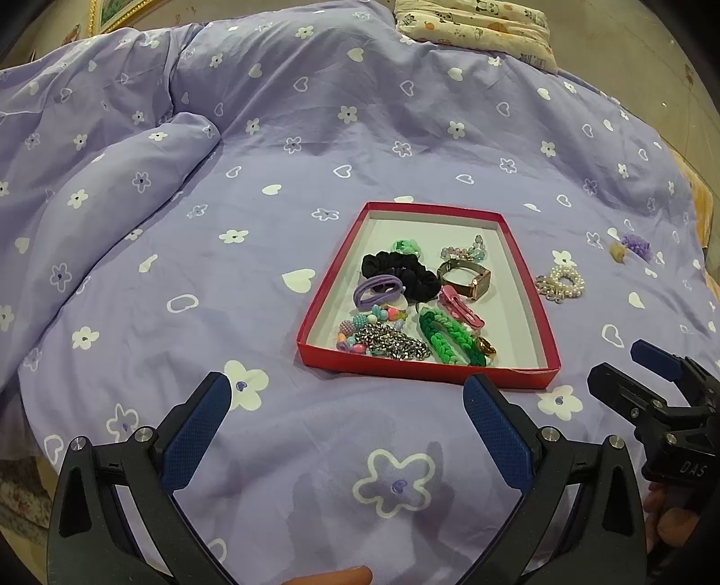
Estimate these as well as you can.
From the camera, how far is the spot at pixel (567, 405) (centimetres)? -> Approx. 14.6cm
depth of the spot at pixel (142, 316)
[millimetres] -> Approx. 253mm
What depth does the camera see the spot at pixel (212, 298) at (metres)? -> Approx. 0.281m
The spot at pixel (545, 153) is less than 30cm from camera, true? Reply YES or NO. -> NO
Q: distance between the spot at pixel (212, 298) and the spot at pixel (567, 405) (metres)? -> Approx. 0.350m
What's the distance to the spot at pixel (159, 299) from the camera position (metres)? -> Approx. 0.275m
